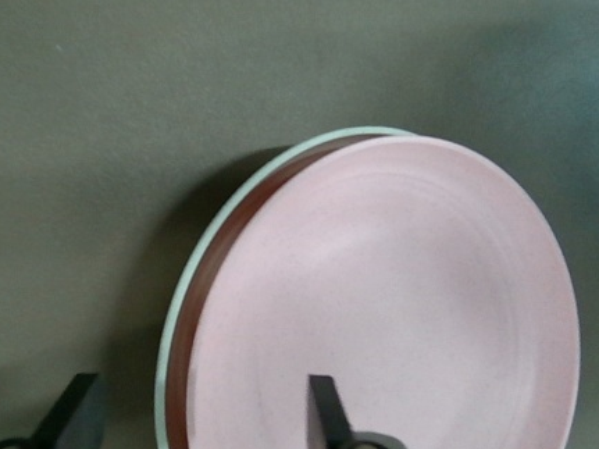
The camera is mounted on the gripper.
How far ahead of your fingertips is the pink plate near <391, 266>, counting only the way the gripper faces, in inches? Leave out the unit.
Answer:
3.0
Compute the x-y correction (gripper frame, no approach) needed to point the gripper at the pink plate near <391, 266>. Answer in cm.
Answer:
7.8 right and 3.4 up
